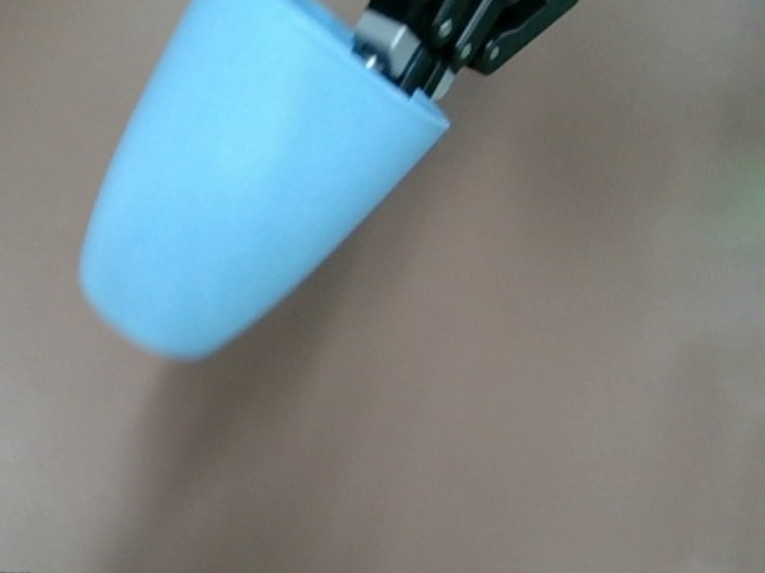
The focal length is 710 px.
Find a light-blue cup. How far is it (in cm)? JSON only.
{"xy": [265, 142], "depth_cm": 24.0}
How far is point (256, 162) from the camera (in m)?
0.24
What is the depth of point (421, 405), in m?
0.54
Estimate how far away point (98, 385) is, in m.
0.47
